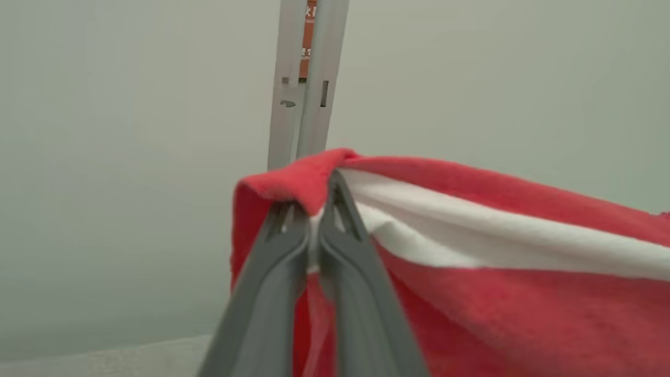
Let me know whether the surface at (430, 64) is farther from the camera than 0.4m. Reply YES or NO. YES
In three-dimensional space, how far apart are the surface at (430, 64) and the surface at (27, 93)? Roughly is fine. Roughly 0.48m
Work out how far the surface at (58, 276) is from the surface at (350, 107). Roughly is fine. Roughly 0.45m
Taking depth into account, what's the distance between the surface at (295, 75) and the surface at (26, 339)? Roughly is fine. Roughly 0.53m
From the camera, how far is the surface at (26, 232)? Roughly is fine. Roughly 0.46m
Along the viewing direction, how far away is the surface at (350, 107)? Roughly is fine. Roughly 0.53m
